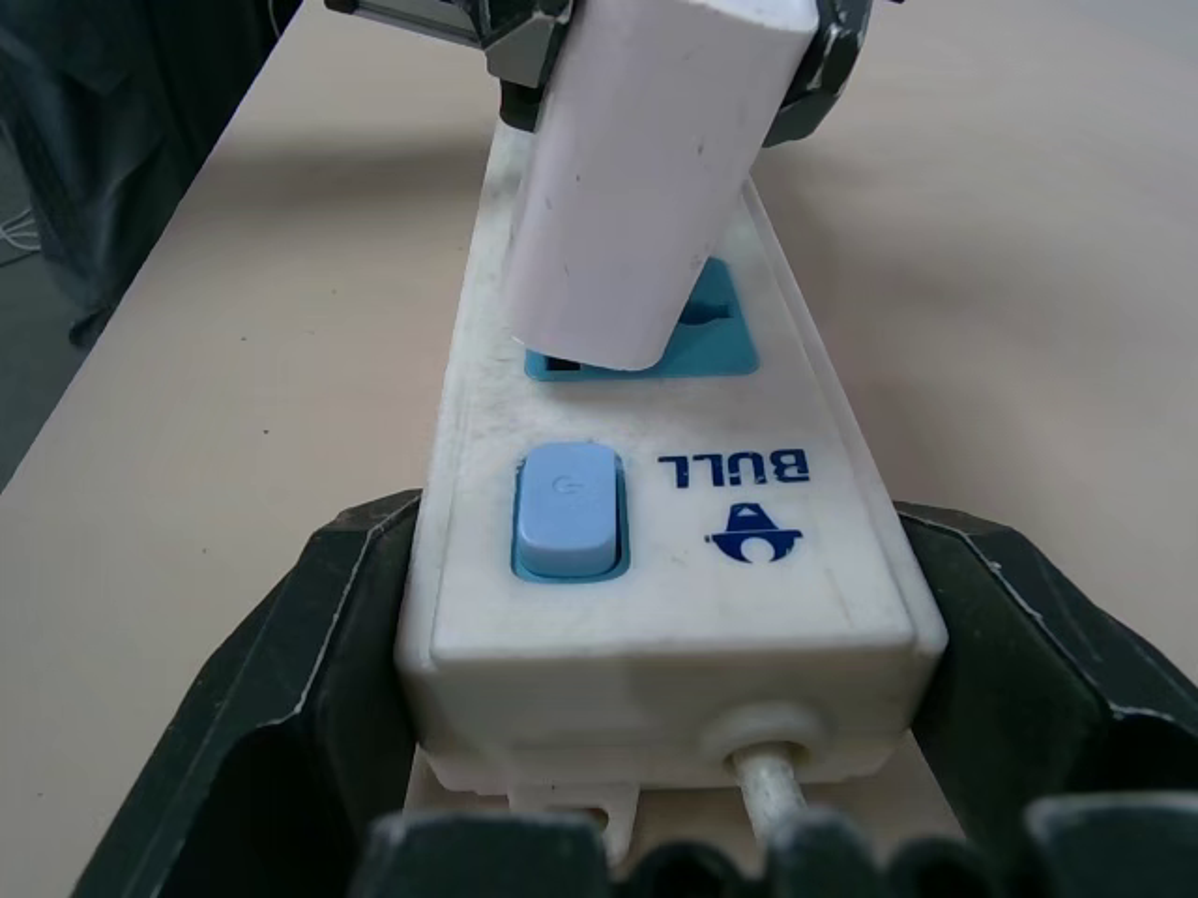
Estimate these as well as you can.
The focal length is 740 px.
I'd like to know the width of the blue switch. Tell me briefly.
12 mm or so.

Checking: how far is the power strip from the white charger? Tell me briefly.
Just about 38 mm.

